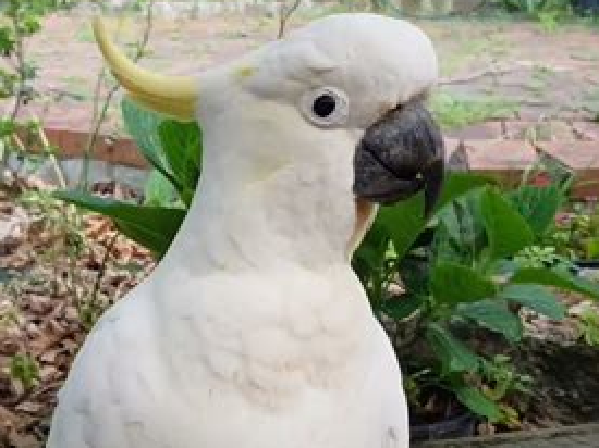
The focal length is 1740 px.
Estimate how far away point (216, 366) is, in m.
1.526
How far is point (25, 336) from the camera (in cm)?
213.6
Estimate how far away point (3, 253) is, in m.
2.334
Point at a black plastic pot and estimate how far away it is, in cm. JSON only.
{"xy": [445, 429], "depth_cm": 197.3}
